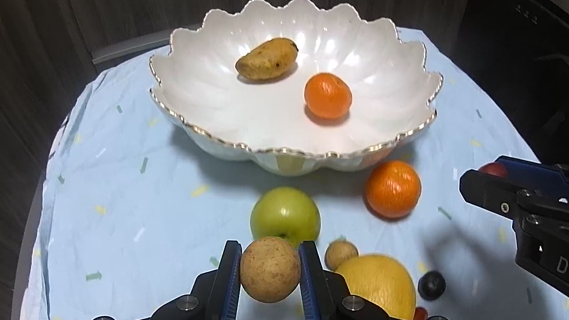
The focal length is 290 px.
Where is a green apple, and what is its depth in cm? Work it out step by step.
Pixel: (284, 212)
Opposite edges: (252, 208), (320, 223)
Span in pixels = sqrt((320 - 252)^2 + (223 - 208)^2) = 70 px
Real span ≈ 4.4 cm
Depth = focal length * real span / span in pixels = 290 * 4.4 / 70 = 18.2 cm
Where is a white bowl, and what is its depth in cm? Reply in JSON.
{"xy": [238, 119], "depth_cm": 27.9}
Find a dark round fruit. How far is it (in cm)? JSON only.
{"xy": [432, 283], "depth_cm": 16.8}
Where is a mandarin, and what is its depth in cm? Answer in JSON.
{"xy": [393, 184], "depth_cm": 19.8}
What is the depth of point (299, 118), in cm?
27.9
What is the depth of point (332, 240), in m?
0.206
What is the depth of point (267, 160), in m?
0.185
